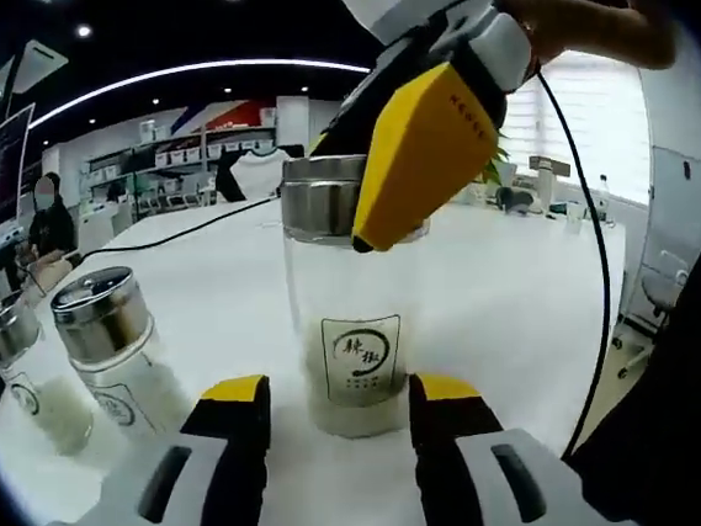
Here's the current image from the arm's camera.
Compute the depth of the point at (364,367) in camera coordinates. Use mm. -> It's about 92mm away.
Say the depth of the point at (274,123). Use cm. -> It's roughly 444.8cm from the lens.
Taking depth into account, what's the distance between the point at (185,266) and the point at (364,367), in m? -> Straight line: 0.339m.
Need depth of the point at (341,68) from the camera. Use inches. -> Estimated at 129.7in.
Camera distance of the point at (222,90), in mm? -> Its depth is about 3821mm.
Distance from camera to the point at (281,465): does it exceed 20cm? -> no
